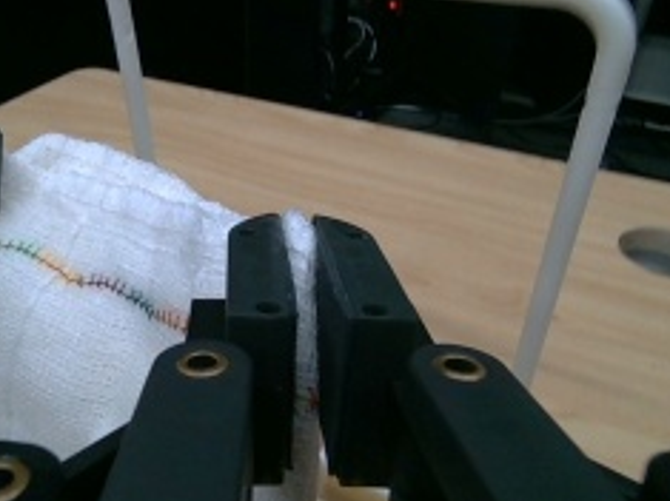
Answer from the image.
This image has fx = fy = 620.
Measured from the camera, the cloth located at (41, 320) is 12.9 centimetres away.
Between the surface at (503, 240) and the surface at (309, 283), the one lying at greater depth is the surface at (503, 240).
The distance of the cloth located at (41, 320) from the surface at (309, 283) is about 7.1 centimetres.
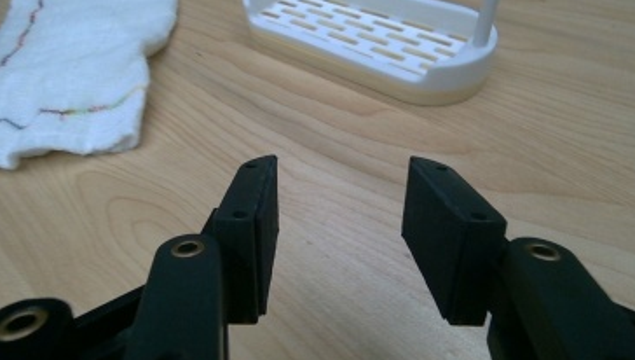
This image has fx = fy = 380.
Measured from the camera, the rack located at (370, 32) is 23.4 centimetres away.
Between the cloth located at (54, 62) and the surface at (423, 308), the one lying at greater depth is the cloth located at (54, 62).
The distance of the cloth located at (54, 62) from the rack located at (370, 32) is about 20.7 centimetres.
